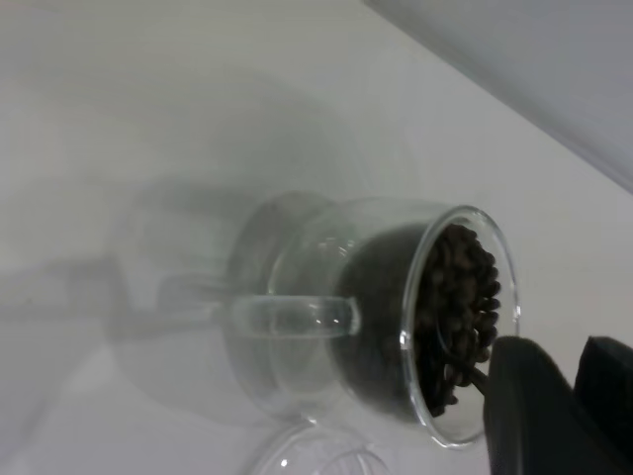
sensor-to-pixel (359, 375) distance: 21.8 centimetres
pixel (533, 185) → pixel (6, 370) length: 40.1 centimetres
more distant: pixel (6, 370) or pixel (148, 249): Pixel (148, 249)
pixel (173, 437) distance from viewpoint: 22.0 centimetres
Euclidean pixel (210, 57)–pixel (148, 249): 8.0 centimetres
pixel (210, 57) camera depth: 23.8 centimetres
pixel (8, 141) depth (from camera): 18.1 centimetres
